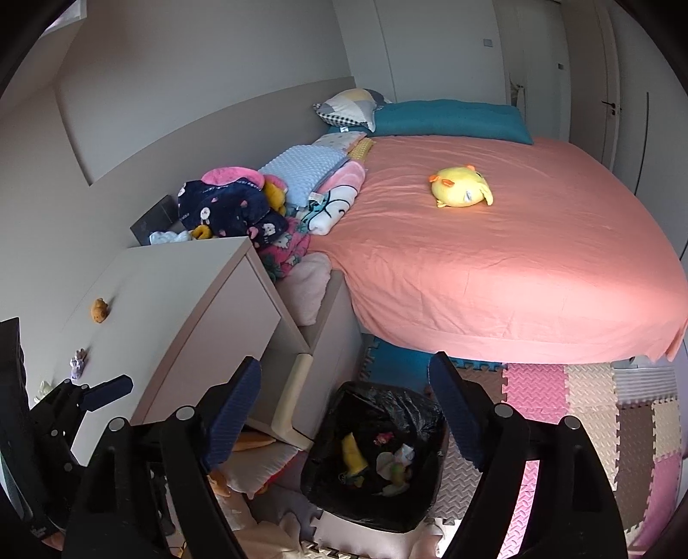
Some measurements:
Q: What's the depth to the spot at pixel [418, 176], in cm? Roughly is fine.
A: 101 centimeters
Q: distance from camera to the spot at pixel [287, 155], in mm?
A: 983 millimeters
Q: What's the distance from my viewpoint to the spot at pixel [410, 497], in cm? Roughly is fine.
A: 56 centimeters
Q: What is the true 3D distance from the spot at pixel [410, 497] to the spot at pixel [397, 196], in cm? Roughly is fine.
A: 100 centimeters
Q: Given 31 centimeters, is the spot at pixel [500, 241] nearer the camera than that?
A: no
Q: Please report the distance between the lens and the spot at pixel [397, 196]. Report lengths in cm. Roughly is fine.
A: 92 centimeters
